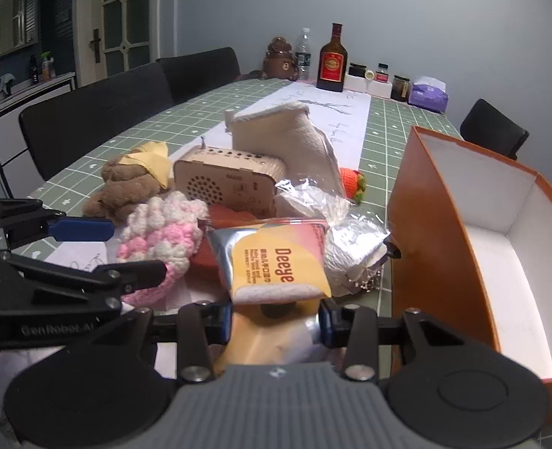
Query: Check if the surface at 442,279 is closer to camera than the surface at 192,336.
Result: No.
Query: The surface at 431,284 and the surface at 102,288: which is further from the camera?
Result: The surface at 431,284 lies farther out.
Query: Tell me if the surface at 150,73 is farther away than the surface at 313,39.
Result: No.
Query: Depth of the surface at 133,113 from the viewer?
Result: I'd estimate 560 millimeters.
